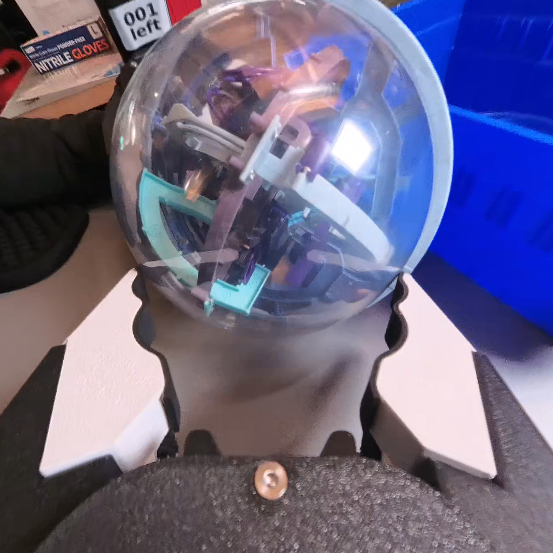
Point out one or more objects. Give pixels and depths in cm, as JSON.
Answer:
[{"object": "maze ball", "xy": [274, 155], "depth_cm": 9.8}, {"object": "glove box", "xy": [66, 48], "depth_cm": 76.2}]

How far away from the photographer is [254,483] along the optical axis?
4.8 centimetres

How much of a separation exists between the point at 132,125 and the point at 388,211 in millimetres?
104

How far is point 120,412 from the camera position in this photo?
2.46 inches

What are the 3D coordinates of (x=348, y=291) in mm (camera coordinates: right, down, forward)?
(31, 7, 119)

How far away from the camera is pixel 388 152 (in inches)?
4.11

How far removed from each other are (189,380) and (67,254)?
221 millimetres

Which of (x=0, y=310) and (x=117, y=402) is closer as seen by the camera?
(x=117, y=402)

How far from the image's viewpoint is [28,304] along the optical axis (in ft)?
0.858

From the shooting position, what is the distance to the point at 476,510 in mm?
48

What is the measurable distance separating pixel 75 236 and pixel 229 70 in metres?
0.292

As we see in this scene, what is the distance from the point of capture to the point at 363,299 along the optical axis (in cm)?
12.4

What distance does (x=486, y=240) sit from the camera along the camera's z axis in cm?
16.1

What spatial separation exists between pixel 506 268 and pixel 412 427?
0.147 m

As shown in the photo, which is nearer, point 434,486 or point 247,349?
point 434,486

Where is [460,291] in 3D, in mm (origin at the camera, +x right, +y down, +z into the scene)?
(124, 11, 187)

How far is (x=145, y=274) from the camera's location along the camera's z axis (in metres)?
0.121
